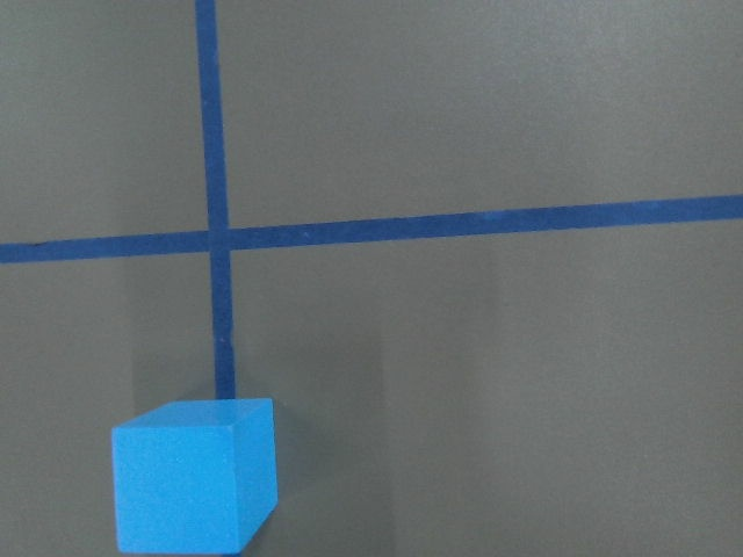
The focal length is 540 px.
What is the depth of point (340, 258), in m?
0.247
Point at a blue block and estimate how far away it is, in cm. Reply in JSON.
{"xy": [194, 463], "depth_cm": 20.3}
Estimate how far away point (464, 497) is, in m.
0.240
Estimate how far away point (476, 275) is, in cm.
23.9
